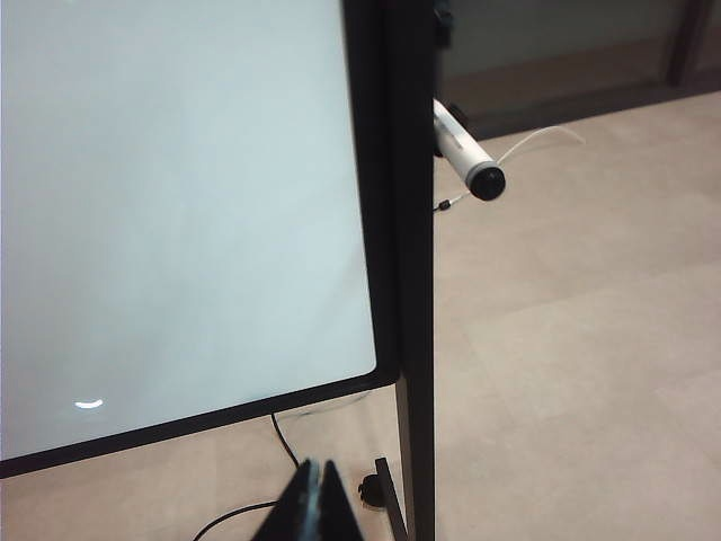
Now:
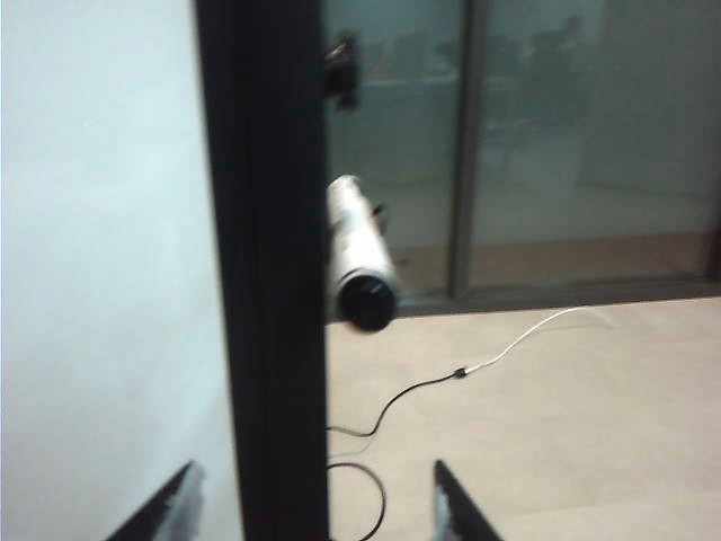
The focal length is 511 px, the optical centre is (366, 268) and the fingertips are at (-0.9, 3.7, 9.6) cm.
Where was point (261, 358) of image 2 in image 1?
[391, 224]
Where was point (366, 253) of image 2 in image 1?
[478, 150]
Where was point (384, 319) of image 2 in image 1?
[501, 192]
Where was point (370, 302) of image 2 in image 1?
[493, 184]
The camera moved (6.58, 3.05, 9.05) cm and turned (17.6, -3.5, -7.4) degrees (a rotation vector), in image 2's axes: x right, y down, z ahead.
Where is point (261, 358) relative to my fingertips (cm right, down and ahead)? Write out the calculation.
Match in image 1: (391, 224)
Lens distortion: small
Corrected for the turn = (391, 224) rotated by (-17.6, 3.5, 7.4) degrees = (419, 389)
Parallax in x = 419 - 261 = 158 px
Pixels from centre = 419 - 366 = 53 px
Depth = (focal length * move right - pixels from centre * move ahead) / parallax = (511 * 6.58 - 53 * 9.05) / 158 = (3362.38 - 479.65) / 158 = 2882.73 / 158 = 18.2 cm
Right of the camera = (x - centre x) * depth / focal length = (261 - 366) * 18.2 / 511 = -3.7 cm
Down from the camera = (y - centre y) * depth / focal length = (358 - 268) * 18.2 / 511 = 3.2 cm
From the fingertips = (right, down, depth) - fingertips = (-3.7, 3.2, 18.2) - (-0.9, 3.7, 9.6) = (-2.8, -0.5, 8.6) cm
Is that point where the fingertips would close? no
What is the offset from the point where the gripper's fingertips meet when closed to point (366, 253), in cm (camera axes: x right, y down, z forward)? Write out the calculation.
Match in image 1: (478, 150)
Lens distortion: small
Corrected for the turn = (478, 150) rotated by (-17.6, 3.5, 7.4) degrees = (513, 325)
Parallax in x = 513 - 366 = 147 px
Pixels from centre = 513 - 366 = 147 px
Depth = (focal length * move right - pixels from centre * move ahead) / parallax = (511 * 6.58 - 147 * 9.05) / 147 = (3362.38 - 1330.35) / 147 = 2032.03 / 147 = 13.8 cm
Right of the camera = (x - centre x) * depth / focal length = (366 - 366) * 13.8 / 511 = 0.0 cm
Down from the camera = (y - centre y) * depth / focal length = (253 - 268) * 13.8 / 511 = -0.4 cm
From the fingertips = (right, down, depth) - fingertips = (0.0, -0.4, 13.8) - (-0.9, 3.7, 9.6) = (0.9, -4.1, 4.2) cm
Is that point where the fingertips would close? no
